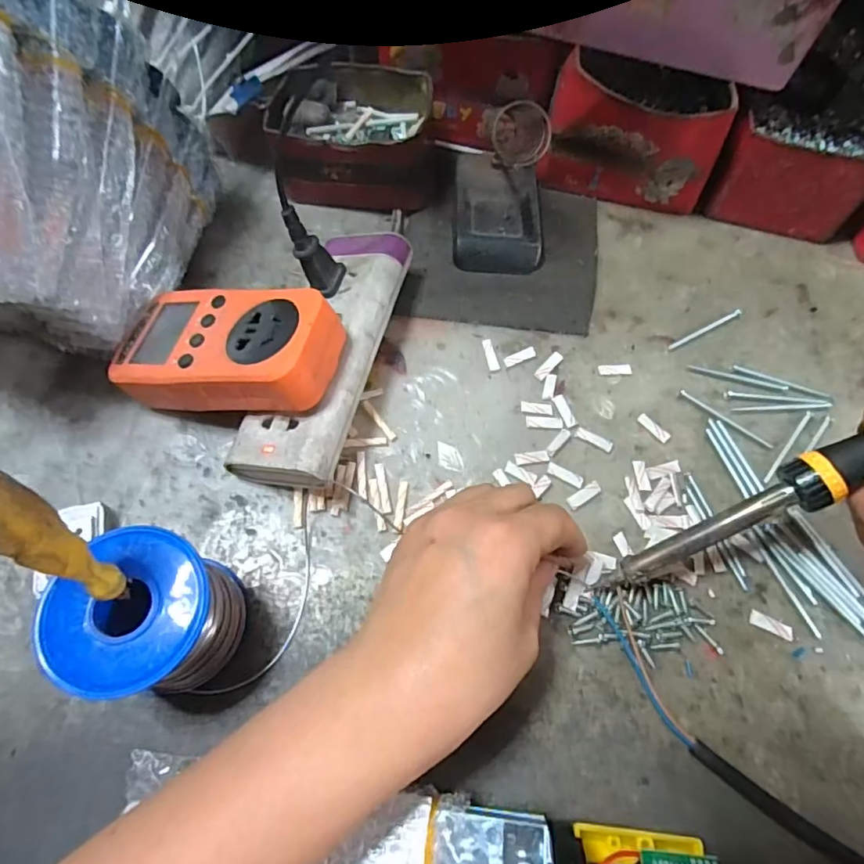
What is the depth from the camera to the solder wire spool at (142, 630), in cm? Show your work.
Opposite edges: (35, 613), (247, 613)
True span parallel to the image plane ≈ 9.5 cm
Apparent span = 247 − 35 = 212 px
Focal length ≈ 520 px
Depth = focal length × true span / apparent span = 520 × 9.5 / 212 = 23.3 cm
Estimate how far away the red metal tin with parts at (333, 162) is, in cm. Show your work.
Opposite edges: (266, 135), (431, 135)
True span parallel to the image plane ≈ 12.3 cm
Apparent span = 431 − 266 = 165 px
Depth = focal length × true span / apparent span = 520 × 12.3 / 165 = 38.8 cm
